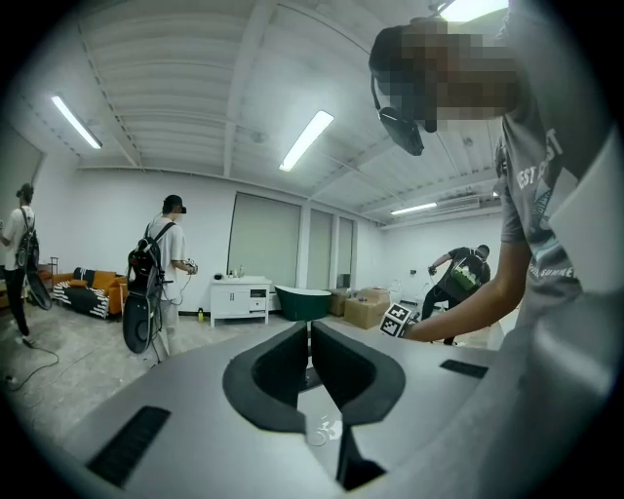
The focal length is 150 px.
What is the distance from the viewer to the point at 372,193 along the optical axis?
3292 mm

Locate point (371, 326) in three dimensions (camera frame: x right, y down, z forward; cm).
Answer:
(120.5, 148.7, 248.2)

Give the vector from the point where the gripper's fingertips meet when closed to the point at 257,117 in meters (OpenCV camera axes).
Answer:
(-0.638, -1.697, 1.311)

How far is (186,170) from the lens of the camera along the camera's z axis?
6.922ft

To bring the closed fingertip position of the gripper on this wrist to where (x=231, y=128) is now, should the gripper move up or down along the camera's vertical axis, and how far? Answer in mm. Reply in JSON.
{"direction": "up", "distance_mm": 1547}

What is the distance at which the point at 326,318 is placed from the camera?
2932 mm

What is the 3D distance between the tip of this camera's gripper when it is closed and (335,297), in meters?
3.20

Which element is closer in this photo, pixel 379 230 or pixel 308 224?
pixel 308 224

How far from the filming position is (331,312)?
316.8 cm

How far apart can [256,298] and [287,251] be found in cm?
134.0

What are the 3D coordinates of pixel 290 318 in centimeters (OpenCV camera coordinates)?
(-35.6, 134.8, 269.2)

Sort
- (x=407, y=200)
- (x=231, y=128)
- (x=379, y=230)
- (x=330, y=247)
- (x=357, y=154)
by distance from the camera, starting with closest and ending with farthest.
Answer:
(x=231, y=128) → (x=357, y=154) → (x=407, y=200) → (x=330, y=247) → (x=379, y=230)

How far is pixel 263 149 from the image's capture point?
6.745 feet

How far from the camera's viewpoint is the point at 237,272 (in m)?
2.80

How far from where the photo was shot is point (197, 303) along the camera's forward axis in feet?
7.60

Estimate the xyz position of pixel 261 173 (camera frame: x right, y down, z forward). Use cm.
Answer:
(-96.1, -154.9, 277.7)

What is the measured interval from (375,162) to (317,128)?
140.2cm

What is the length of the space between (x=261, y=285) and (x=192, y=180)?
8.369 feet

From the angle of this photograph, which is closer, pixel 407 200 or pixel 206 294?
pixel 206 294

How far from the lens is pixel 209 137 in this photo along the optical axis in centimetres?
165.0

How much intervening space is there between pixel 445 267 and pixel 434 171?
2.68m

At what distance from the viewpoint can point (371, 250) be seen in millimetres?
4708

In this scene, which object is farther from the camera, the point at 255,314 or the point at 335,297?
the point at 335,297

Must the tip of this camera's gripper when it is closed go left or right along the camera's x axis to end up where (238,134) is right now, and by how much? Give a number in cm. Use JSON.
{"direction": "left", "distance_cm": 101.4}

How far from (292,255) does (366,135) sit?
2776 millimetres

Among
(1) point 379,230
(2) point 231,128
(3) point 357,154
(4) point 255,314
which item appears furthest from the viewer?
(1) point 379,230

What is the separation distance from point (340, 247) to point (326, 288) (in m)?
1.30
